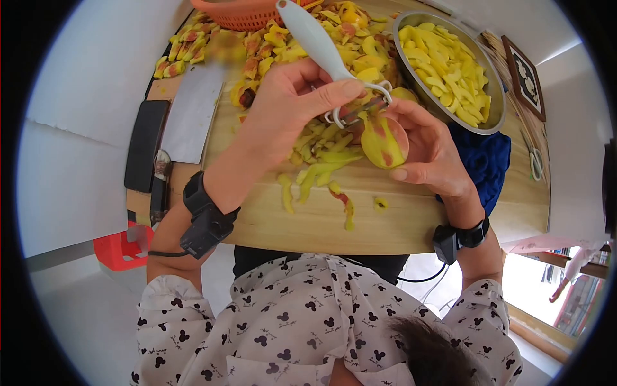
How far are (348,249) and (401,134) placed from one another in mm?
174

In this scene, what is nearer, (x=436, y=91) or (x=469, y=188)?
(x=469, y=188)

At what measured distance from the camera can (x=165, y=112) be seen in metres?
0.245

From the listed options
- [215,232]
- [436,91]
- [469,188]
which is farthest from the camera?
[436,91]

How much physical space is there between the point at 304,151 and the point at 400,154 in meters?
0.130

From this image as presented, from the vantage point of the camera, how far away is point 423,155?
211 mm

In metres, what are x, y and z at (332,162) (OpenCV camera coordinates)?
(0.019, -0.034, 0.260)

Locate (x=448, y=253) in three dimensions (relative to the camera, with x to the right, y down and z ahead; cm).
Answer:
(19.5, 9.7, 23.6)

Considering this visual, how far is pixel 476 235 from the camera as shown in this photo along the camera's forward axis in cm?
21.2

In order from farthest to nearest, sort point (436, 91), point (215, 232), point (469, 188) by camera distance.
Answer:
point (436, 91), point (469, 188), point (215, 232)

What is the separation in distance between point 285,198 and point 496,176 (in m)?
0.359

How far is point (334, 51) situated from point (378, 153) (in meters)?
0.097

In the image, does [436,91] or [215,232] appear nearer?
[215,232]

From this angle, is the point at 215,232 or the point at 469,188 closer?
the point at 215,232

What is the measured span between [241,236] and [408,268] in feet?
3.679

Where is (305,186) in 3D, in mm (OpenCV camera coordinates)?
(-17, -2, 263)

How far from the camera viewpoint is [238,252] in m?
0.471

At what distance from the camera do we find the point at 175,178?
0.251 metres

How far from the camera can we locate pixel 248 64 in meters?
0.244

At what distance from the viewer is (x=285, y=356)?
5.66 inches

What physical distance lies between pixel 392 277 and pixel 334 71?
0.498m

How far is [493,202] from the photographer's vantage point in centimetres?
26.9

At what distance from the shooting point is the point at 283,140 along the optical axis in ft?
0.528
